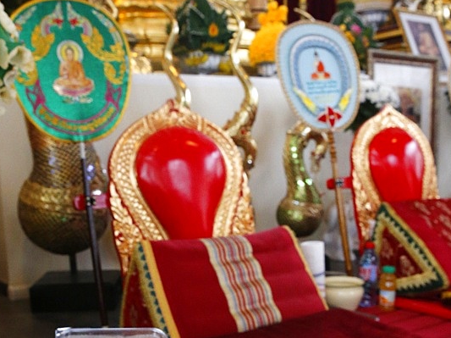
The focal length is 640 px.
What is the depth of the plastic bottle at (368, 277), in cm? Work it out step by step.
Endpoints: (368, 241), (368, 307)
Physical span ≈ 27.7 cm
Span in pixels = 307 - 241 = 66 px
Distance from the camera = focal length * physical span / span in pixels = 640 * 27.7 / 66 = 268.6 cm
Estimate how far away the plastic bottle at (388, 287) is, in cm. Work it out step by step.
Endpoints: (387, 265), (387, 310)
Physical span ≈ 17.8 cm
Span in pixels = 310 - 265 = 45 px
Distance from the camera = focal length * physical span / span in pixels = 640 * 17.8 / 45 = 253.2 cm
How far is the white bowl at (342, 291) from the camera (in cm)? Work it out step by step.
Endpoints: (325, 292), (364, 292)
Physical span ≈ 14.6 cm
Span in pixels = 364 - 325 = 39 px
Distance from the camera = focal length * physical span / span in pixels = 640 * 14.6 / 39 = 239.6 cm
